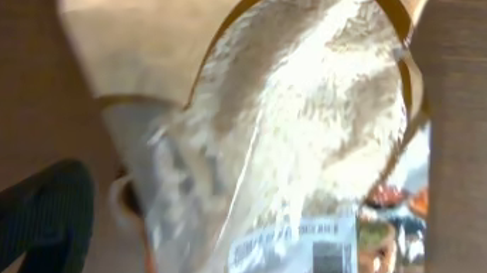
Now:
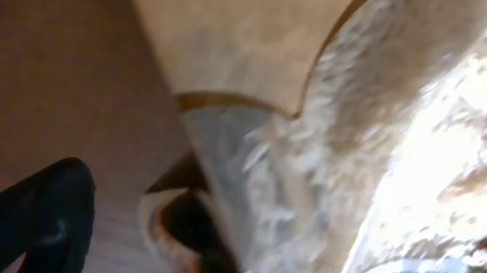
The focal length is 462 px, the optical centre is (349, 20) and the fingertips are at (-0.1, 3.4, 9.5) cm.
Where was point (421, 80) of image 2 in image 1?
[271, 75]
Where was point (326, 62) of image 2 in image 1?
[209, 69]
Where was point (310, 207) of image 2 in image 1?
[208, 173]
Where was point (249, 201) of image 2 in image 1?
[157, 169]
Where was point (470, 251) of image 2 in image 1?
[355, 208]
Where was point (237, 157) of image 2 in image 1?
[143, 139]
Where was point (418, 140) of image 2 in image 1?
[288, 121]
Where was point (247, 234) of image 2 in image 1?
[153, 192]
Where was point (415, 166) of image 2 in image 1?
[292, 141]
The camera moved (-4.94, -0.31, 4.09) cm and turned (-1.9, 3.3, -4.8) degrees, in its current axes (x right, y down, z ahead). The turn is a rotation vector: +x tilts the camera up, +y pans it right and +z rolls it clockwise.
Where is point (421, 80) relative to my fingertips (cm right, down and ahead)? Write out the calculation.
Match in image 1: (271, 75)
Lens distortion: small
With the camera's turn undone = (271, 75) rotated by (1.9, -3.3, 4.8) degrees = (240, 52)
Shift in x = 240 - 421 = -181 px
Pixels from centre = 240 - 349 = -109 px
Depth = (focal length * move right - pixels from centre * move ahead) / shift = (462 * (-4.94) - (-109) * 4.09) / (-181) = (-2282.28 - (-445.81)) / (-181) = -1836.47 / (-181) = 10.1 cm
Right of the camera = (x - centre x) * depth / focal length = (421 - 349) * 10.1 / 462 = 1.6 cm
Down from the camera = (y - centre y) * depth / focal length = (80 - 20) * 10.1 / 462 = 1.3 cm
Offset = (right, down, depth) - fingertips = (1.6, 1.3, 10.1) - (-0.1, 3.4, 9.5) = (1.7, -2.1, 0.6) cm
Between the fingers? maybe
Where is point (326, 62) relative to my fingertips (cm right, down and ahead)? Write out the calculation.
Match in image 1: (209, 69)
Lens distortion: small
With the camera's turn undone = (209, 69) rotated by (1.9, -3.3, 4.8) degrees = (177, 41)
Shift in x = 177 - 326 = -149 px
Pixels from centre = 177 - 349 = -172 px
Depth = (focal length * move right - pixels from centre * move ahead) / shift = (462 * (-4.94) - (-172) * 4.09) / (-149) = (-2282.28 - (-703.48)) / (-149) = -1578.8 / (-149) = 10.6 cm
Right of the camera = (x - centre x) * depth / focal length = (326 - 349) * 10.6 / 462 = -0.5 cm
Down from the camera = (y - centre y) * depth / focal length = (62 - 20) * 10.6 / 462 = 1.0 cm
Offset = (right, down, depth) - fingertips = (-0.5, 1.0, 10.6) - (-0.1, 3.4, 9.5) = (-0.4, -2.4, 1.1) cm
Between the fingers? no
